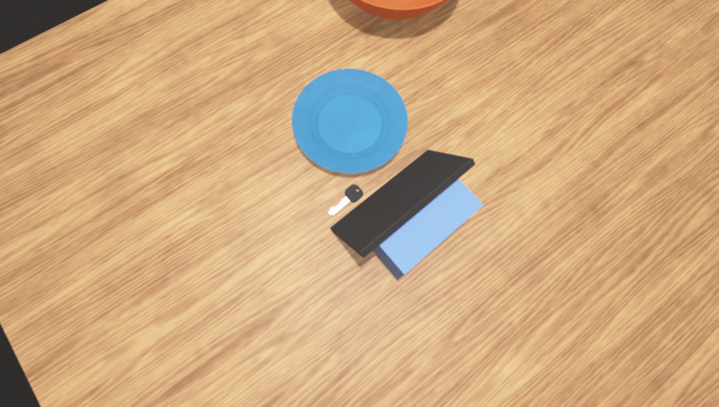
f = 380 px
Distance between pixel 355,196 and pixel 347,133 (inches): 3
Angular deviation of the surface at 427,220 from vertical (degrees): 90
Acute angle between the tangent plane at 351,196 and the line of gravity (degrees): 88
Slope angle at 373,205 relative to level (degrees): 52
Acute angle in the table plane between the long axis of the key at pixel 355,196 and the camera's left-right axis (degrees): 42
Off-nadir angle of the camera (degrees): 16
